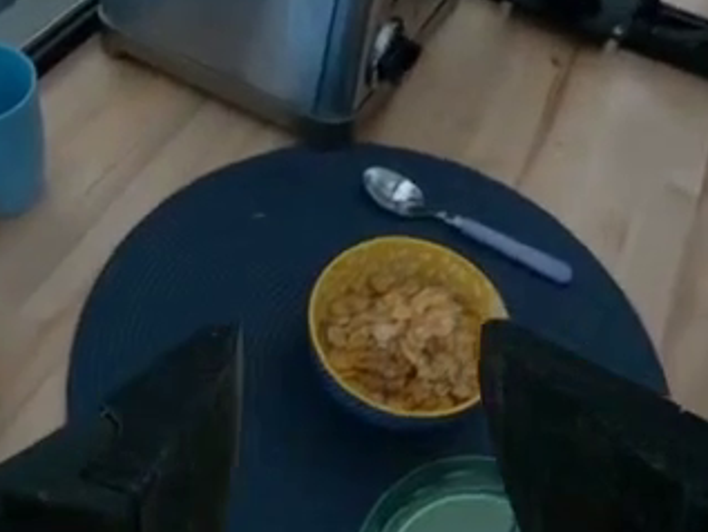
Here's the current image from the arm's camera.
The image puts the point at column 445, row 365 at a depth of 43.2 centimetres.
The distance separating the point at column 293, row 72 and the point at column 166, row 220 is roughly 14.7 centimetres.
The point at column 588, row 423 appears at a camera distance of 7.7 centimetres.
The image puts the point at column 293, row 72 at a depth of 54.0 centimetres.
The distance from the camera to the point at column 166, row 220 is 51.4 centimetres.
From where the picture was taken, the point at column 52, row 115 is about 56.1 centimetres away.
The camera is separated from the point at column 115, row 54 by 61.3 centimetres.
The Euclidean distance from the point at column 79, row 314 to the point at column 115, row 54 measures 26.4 centimetres.
